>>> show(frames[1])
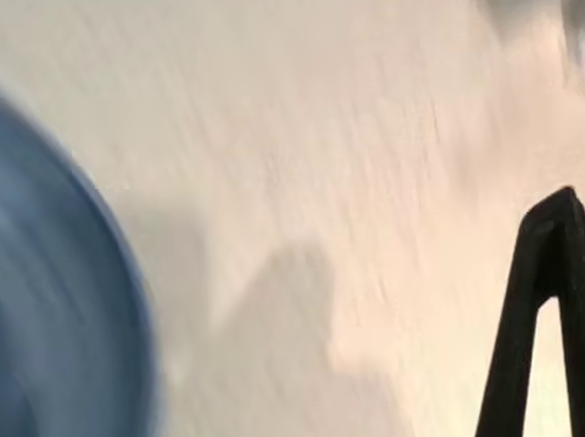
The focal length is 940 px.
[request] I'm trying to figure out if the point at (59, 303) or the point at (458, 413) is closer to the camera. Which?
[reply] The point at (59, 303)
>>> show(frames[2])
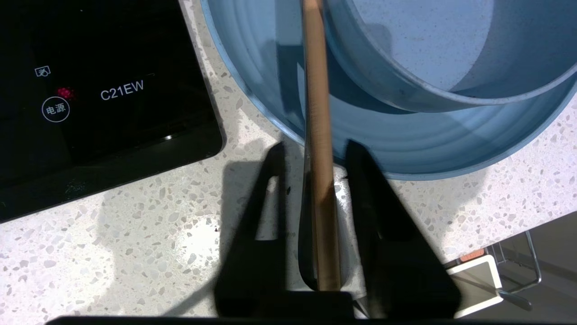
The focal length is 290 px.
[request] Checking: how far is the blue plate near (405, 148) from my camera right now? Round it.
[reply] ~15 centimetres
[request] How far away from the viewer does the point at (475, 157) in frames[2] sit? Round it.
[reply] ~15 centimetres
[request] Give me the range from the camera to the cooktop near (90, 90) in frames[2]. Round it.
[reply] ~14 centimetres
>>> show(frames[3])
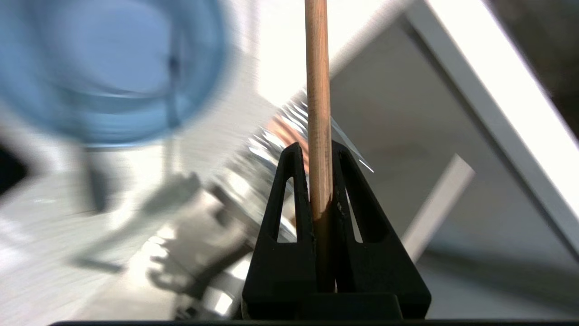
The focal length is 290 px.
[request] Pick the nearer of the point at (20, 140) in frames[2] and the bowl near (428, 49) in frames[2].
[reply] The point at (20, 140) in frames[2]
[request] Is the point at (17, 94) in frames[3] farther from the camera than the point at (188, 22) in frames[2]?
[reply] Yes
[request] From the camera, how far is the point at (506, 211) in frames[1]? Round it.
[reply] ~38 centimetres
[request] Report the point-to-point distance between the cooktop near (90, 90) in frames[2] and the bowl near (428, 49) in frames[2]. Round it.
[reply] ~18 centimetres
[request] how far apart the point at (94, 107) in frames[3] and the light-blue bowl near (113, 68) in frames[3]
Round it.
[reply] ~4 centimetres
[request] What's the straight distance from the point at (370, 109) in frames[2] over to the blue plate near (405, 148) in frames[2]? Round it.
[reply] ~3 centimetres
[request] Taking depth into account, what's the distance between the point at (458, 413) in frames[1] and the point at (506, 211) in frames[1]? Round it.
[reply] ~9 centimetres
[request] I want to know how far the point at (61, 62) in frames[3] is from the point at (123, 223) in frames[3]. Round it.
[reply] ~15 centimetres
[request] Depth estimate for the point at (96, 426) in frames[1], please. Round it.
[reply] ~28 centimetres
